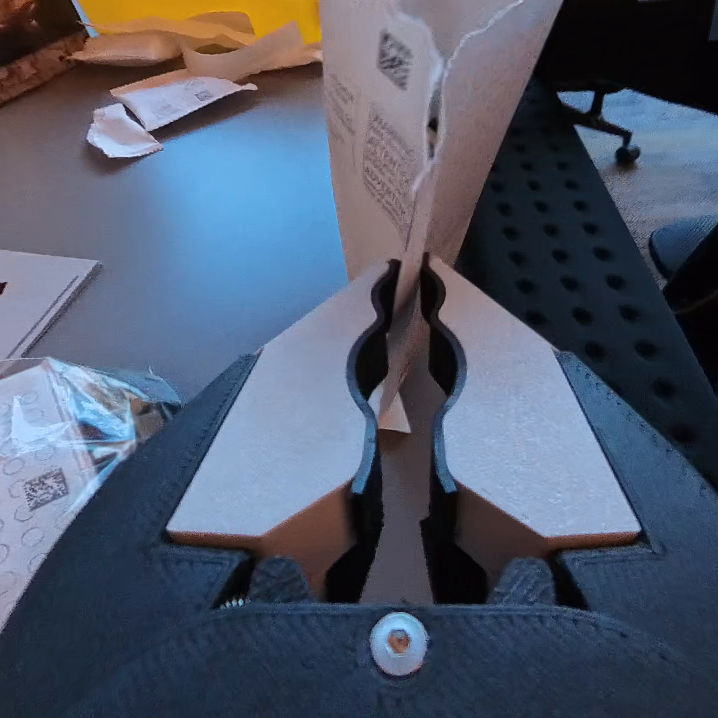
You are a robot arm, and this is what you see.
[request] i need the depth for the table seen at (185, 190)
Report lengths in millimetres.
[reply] around 359 mm
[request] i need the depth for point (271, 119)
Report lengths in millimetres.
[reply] around 404 mm
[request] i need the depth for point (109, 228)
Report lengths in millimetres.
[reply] around 342 mm
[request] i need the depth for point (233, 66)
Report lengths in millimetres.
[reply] around 432 mm
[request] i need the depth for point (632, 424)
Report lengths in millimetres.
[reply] around 77 mm
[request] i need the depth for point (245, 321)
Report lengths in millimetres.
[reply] around 282 mm
